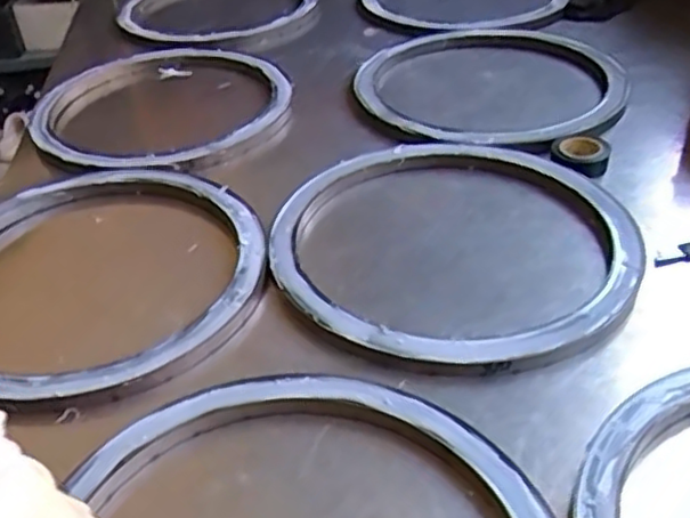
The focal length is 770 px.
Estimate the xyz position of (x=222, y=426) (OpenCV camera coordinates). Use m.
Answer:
(-0.090, 0.124, 0.563)

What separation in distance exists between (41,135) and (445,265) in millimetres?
527

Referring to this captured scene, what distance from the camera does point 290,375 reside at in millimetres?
589

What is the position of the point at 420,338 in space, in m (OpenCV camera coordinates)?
(0.060, 0.063, 0.616)

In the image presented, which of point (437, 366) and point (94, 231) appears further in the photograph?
point (94, 231)

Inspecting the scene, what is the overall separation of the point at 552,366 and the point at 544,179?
27.1cm

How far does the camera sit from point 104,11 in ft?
6.913

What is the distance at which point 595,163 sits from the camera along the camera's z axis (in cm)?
81.7

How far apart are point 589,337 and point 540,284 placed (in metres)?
0.079

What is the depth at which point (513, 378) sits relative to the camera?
597 mm

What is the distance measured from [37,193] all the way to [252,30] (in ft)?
1.612

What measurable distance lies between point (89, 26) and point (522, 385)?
1942 millimetres

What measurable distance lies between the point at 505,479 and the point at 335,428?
0.411ft

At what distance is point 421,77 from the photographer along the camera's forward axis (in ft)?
3.417

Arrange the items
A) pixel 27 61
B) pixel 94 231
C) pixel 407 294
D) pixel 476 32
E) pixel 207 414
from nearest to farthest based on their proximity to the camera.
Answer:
1. pixel 207 414
2. pixel 407 294
3. pixel 94 231
4. pixel 476 32
5. pixel 27 61

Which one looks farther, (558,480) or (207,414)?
(207,414)

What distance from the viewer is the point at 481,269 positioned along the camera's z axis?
0.712 meters

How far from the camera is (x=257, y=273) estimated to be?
695 mm

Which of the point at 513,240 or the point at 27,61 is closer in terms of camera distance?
the point at 513,240

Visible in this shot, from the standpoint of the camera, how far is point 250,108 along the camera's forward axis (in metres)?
1.044

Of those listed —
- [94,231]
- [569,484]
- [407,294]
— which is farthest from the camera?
[94,231]

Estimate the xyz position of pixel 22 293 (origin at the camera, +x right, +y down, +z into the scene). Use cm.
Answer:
(-34.1, 3.7, 79.1)

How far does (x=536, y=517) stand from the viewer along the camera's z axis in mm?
491
